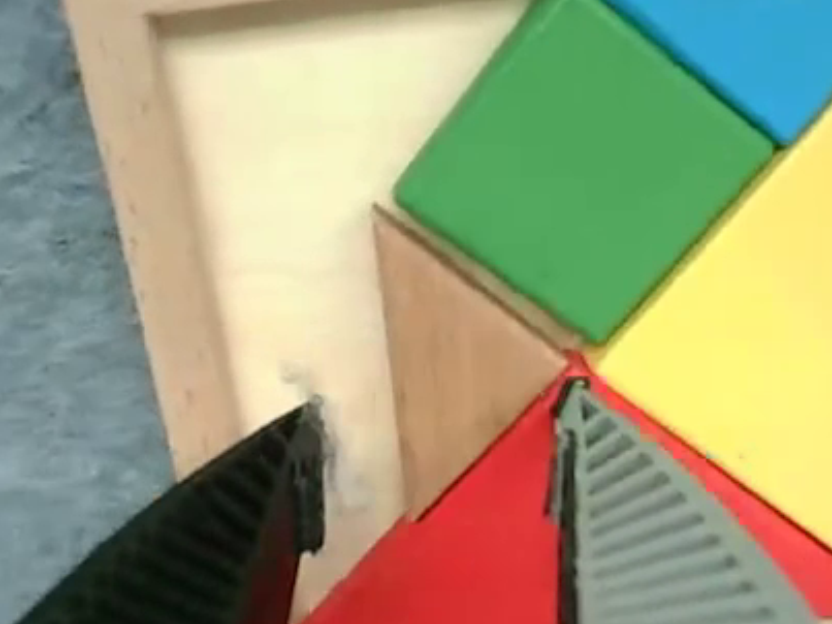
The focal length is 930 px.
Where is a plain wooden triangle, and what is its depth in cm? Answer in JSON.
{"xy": [469, 364], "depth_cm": 12.9}
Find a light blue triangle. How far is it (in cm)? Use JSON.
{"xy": [773, 19], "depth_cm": 11.3}
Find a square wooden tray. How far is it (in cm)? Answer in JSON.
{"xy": [273, 60], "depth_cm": 12.2}
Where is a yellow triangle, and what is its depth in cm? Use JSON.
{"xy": [791, 350], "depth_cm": 12.8}
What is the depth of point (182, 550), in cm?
9.9
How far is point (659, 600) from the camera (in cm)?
8.7
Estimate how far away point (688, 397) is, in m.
0.130
